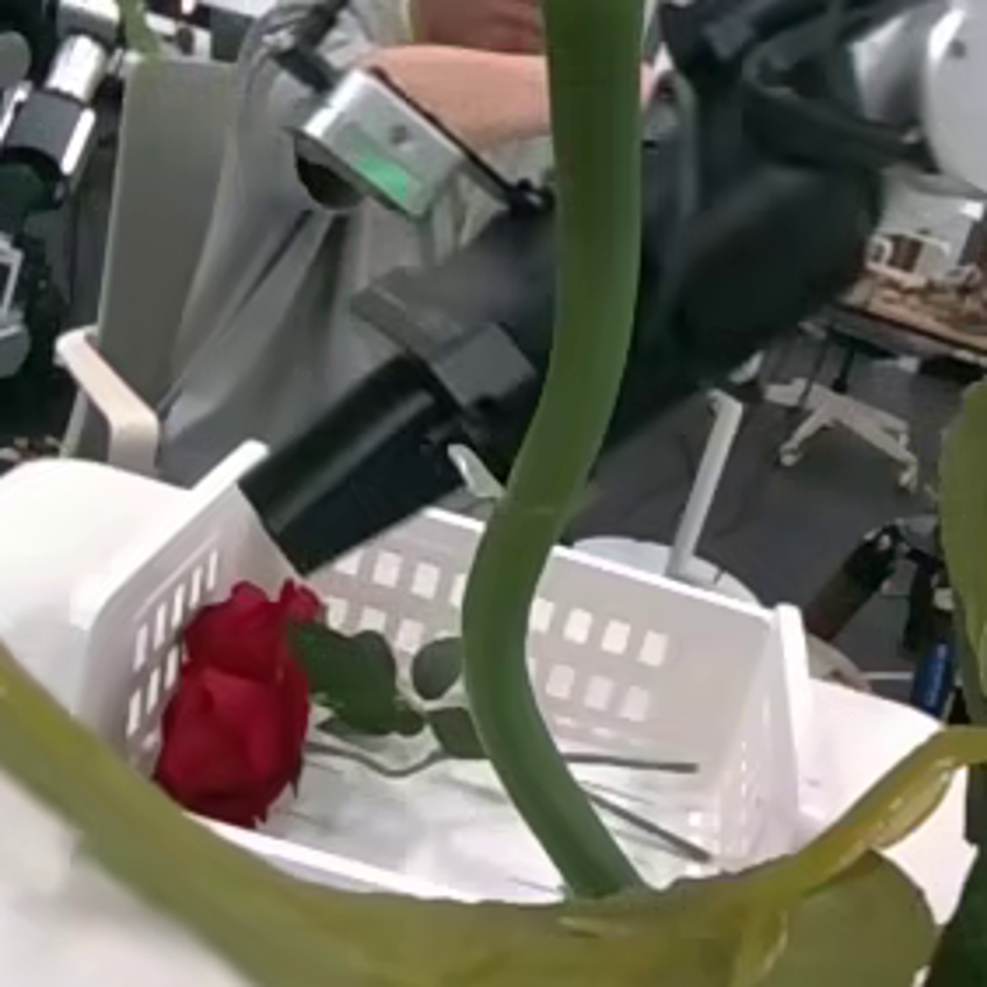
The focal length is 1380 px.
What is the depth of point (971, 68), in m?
0.421
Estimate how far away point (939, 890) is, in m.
0.845
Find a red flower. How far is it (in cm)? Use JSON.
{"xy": [239, 708], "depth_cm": 67.0}
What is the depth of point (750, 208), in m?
0.412
